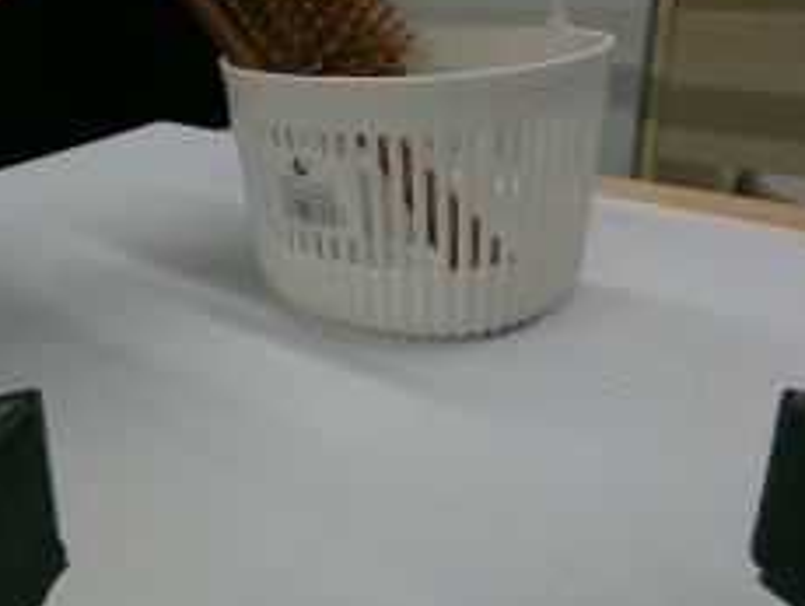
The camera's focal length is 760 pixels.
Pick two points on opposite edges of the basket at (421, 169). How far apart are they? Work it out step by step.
Real span ≈ 14.3 cm
Edge pixels: (253, 232), (599, 117)
Apparent span = √((599 - 253)² + (232 - 117)²) = 365 px
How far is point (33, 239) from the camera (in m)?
0.447
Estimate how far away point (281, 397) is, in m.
0.276
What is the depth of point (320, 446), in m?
0.250
